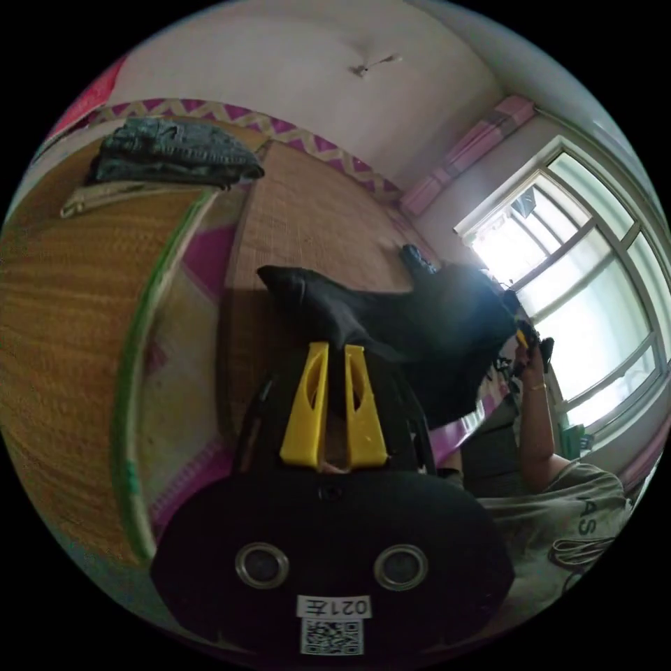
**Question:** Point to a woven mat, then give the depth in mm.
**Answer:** (x=314, y=224), 463 millimeters

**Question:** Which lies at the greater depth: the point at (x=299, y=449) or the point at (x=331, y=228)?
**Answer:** The point at (x=331, y=228).

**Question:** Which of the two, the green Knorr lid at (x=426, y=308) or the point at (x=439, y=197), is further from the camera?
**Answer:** Green Knorr lid not found.

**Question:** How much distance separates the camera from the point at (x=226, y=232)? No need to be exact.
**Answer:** 287 millimeters.

